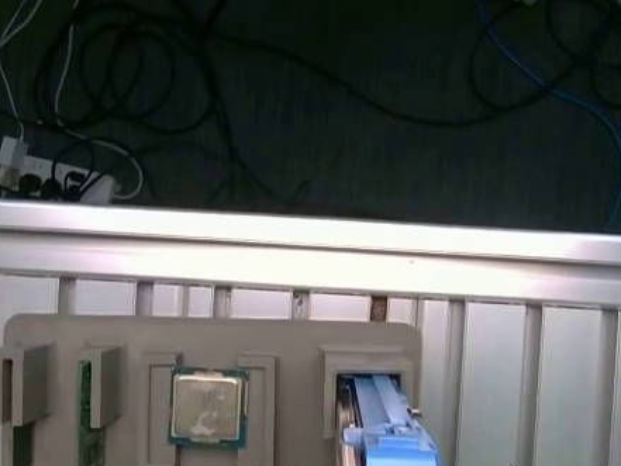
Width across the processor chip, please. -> approximately 1.3 inches
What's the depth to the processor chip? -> approximately 10.3 inches
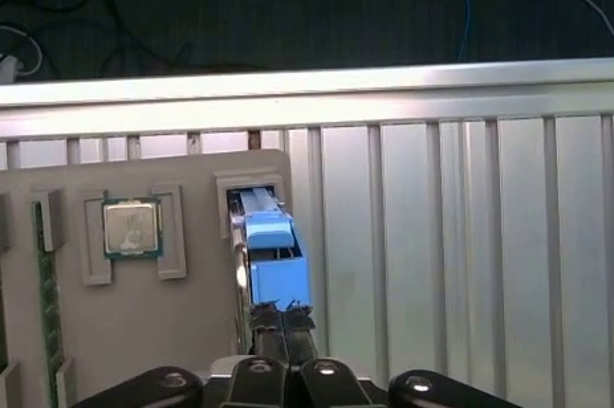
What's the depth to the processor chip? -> approximately 12.8 inches
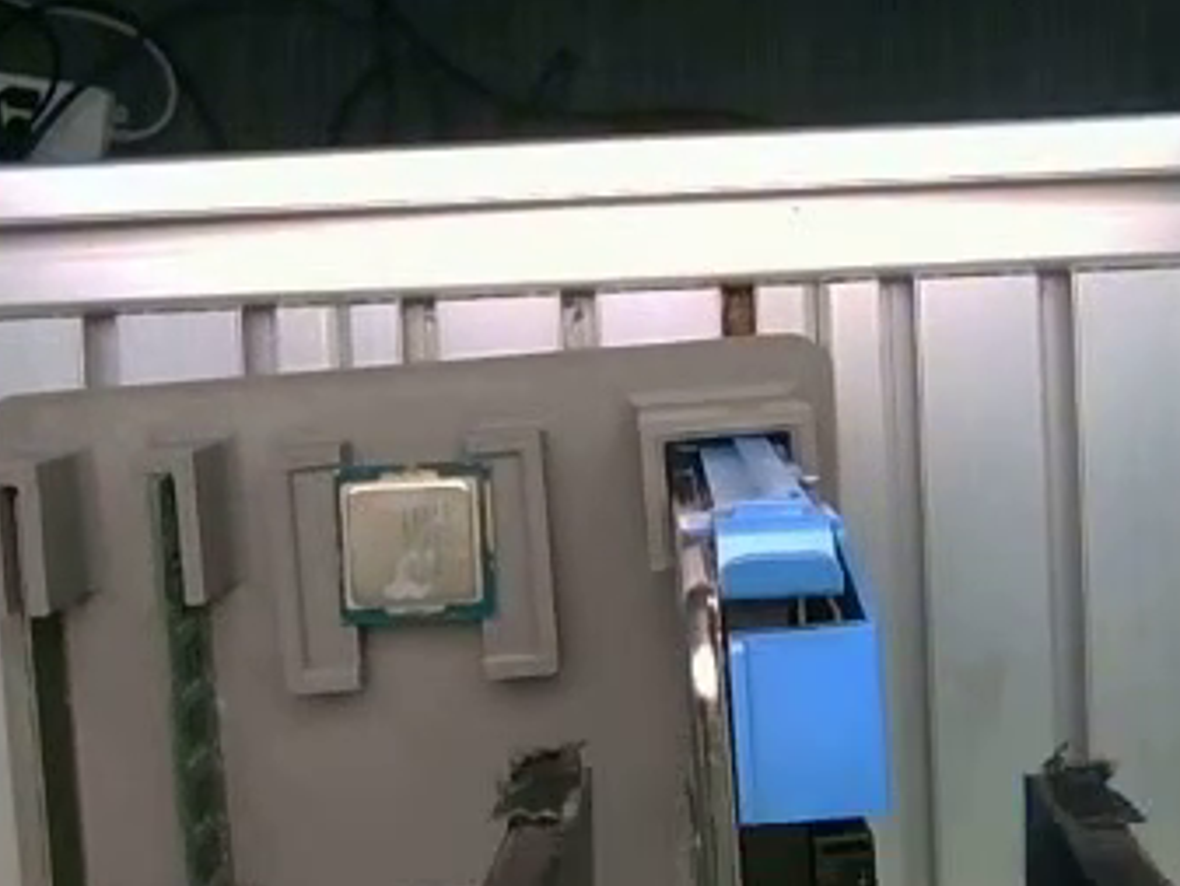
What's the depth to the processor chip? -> approximately 12.8 inches
